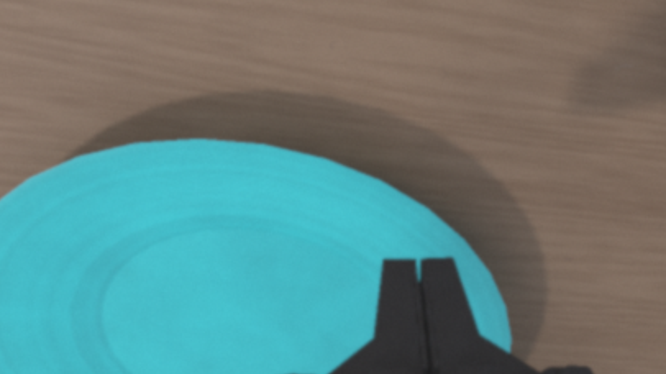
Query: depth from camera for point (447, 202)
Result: About 0.160m.
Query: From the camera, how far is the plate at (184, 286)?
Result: Approximately 0.183m.
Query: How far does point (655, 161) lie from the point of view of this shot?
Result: It's roughly 0.145m from the lens.
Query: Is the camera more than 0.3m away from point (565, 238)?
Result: no
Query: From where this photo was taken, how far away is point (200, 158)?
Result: 0.138m, roughly.
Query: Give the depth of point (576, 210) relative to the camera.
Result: The camera is 0.158m from point (576, 210).
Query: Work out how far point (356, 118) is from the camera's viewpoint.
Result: 0.145m or so.
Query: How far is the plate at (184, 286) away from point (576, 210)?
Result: It comes to 0.134m.
